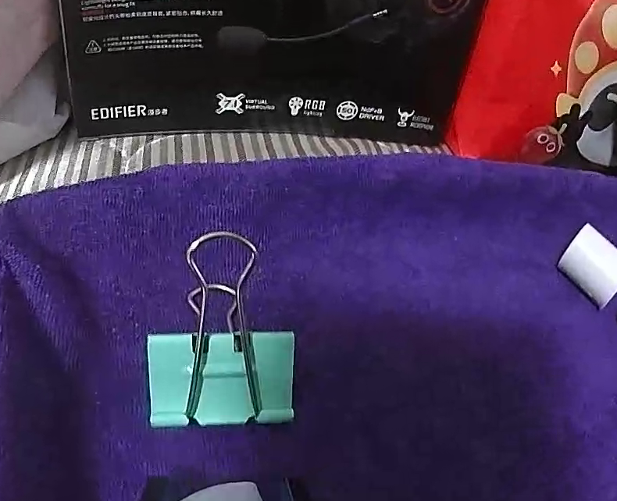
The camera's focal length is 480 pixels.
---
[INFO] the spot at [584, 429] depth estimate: 154 mm
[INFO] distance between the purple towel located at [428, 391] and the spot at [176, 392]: 82 mm
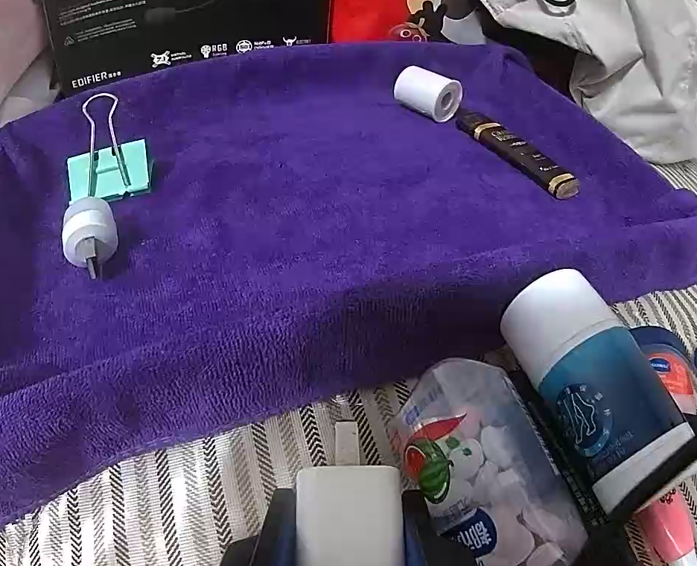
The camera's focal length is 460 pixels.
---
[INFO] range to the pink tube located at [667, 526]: 105 mm
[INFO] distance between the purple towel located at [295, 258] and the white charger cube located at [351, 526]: 108 mm
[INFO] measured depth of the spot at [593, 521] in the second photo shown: 102 mm
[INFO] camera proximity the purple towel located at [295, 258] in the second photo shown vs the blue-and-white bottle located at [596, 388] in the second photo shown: the blue-and-white bottle
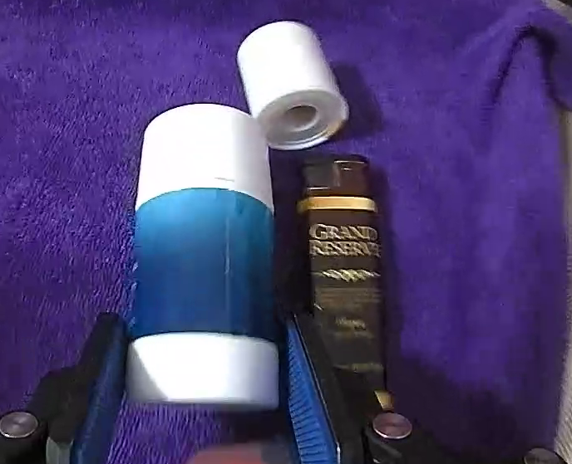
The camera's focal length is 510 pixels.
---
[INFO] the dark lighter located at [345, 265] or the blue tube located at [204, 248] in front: the blue tube
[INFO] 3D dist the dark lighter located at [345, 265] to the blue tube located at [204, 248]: 43 mm
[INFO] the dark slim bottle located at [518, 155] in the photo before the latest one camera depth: 236 mm
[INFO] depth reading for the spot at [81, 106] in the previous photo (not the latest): 218 mm
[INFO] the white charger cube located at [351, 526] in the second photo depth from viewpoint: 93 mm
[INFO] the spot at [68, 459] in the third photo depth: 69 mm
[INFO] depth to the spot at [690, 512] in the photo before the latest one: 117 mm
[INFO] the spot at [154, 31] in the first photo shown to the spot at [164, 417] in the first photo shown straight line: 178 mm
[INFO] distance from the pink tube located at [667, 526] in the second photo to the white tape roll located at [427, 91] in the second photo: 245 mm
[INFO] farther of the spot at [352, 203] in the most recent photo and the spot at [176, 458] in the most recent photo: the spot at [352, 203] in the most recent photo
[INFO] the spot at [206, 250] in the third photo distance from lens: 111 mm
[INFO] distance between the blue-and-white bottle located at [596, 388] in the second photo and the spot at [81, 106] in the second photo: 278 mm
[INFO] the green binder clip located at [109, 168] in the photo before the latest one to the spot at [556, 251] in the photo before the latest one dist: 194 mm
